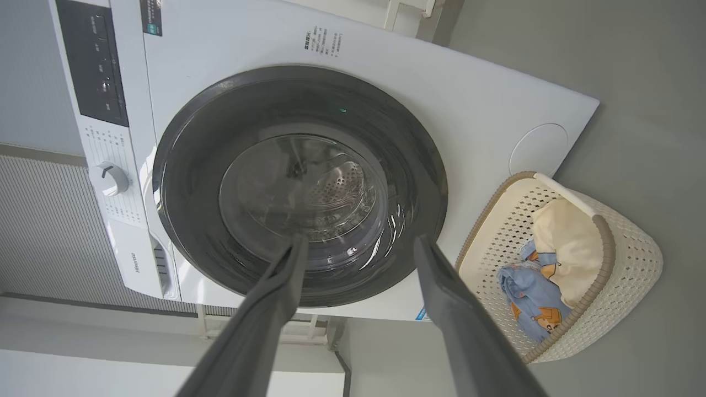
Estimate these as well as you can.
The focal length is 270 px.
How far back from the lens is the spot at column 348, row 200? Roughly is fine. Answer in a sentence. The range from the camera to the spot at column 348, row 200 is 52 centimetres.
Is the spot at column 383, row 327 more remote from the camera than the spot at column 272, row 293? Yep
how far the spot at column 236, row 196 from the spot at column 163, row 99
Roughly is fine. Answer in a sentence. The segment joining the spot at column 236, row 196 and the spot at column 163, row 99 has a length of 18 centimetres.
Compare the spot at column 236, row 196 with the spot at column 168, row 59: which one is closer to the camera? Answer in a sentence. From the camera's viewpoint, the closer of the spot at column 236, row 196 and the spot at column 168, row 59 is the spot at column 168, row 59.
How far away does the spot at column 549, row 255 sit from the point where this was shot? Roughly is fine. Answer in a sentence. The spot at column 549, row 255 sits 43 centimetres from the camera.
